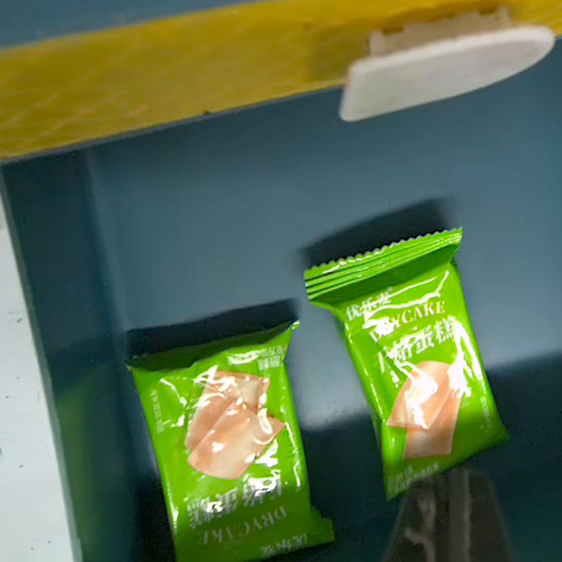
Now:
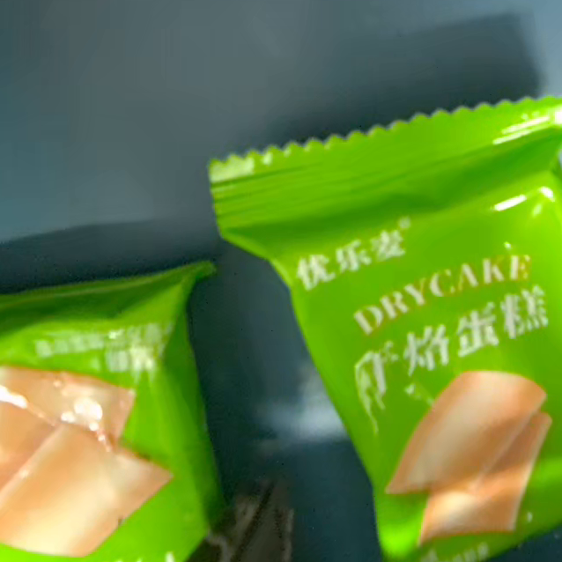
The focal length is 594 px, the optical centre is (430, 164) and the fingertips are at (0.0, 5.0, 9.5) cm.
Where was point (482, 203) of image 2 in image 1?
[421, 278]
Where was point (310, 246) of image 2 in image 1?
[350, 301]
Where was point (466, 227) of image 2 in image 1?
[416, 289]
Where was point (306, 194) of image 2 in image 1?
[347, 278]
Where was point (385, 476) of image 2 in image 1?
[386, 417]
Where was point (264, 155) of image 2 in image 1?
[329, 265]
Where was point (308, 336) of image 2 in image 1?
[352, 344]
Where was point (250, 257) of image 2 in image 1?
[320, 312]
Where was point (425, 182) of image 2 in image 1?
[396, 269]
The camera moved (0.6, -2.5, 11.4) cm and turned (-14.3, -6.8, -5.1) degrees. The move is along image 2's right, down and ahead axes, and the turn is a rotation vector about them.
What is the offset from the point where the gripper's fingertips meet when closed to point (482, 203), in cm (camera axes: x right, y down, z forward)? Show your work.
Match in image 1: (421, 278)
Lens distortion: small, but non-square pixels can throw off triangulation
Estimated depth ≈ 10.5 cm
Right of the camera = (x − centre x) × depth / focal length = (482 − 430) × 10.5 / 594 = 0.9 cm
Down from the camera = (y − centre y) × depth / focal length = (203 − 164) × 10.5 / 594 = 0.7 cm
Offset = (right, down, depth) − fingertips = (0.9, 0.7, 10.5) − (0.0, 5.0, 9.5) = (0.9, -4.3, 1.0) cm
Between the fingers? no
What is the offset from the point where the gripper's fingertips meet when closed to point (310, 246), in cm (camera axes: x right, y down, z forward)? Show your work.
Match in image 1: (350, 301)
Lens distortion: small, but non-square pixels can throw off triangulation
Estimated depth ≈ 10.5 cm
Right of the camera = (x − centre x) × depth / focal length = (310 − 430) × 10.5 / 594 = -2.1 cm
Down from the camera = (y − centre y) × depth / focal length = (246 − 164) × 10.5 / 594 = 1.4 cm
Offset = (right, down, depth) − fingertips = (-2.1, 1.4, 10.5) − (0.0, 5.0, 9.5) = (-2.1, -3.6, 1.0) cm
Between the fingers? no
